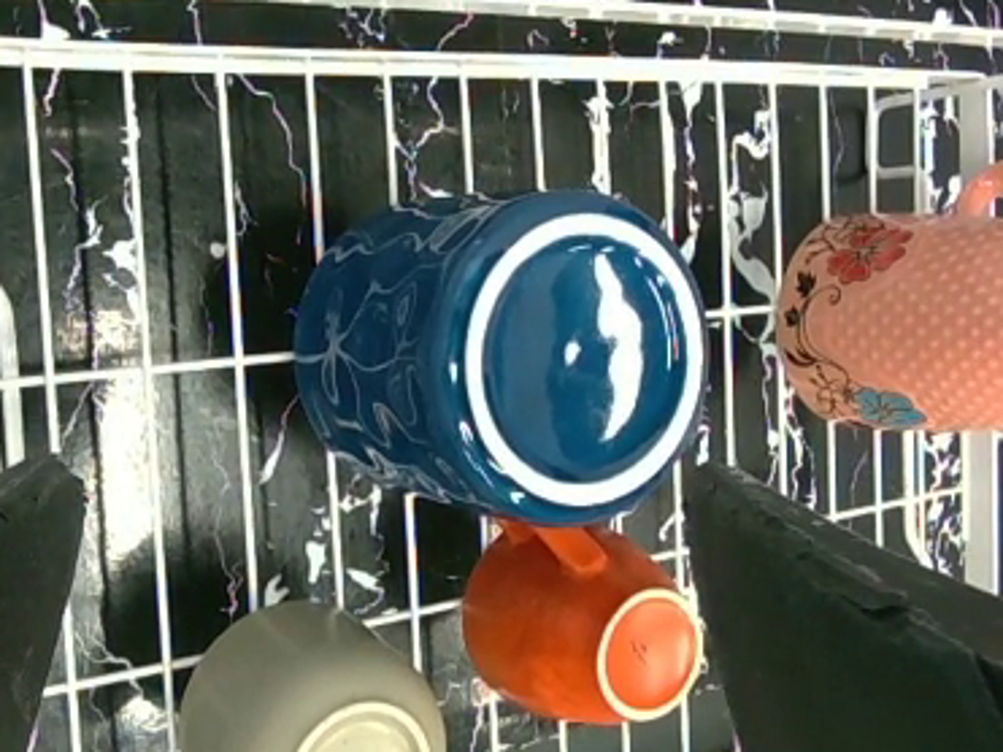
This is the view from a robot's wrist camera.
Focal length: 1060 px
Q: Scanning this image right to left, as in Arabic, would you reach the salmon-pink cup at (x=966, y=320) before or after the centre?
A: Before
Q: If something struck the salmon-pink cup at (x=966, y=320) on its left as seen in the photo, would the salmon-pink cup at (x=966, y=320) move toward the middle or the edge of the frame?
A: The edge
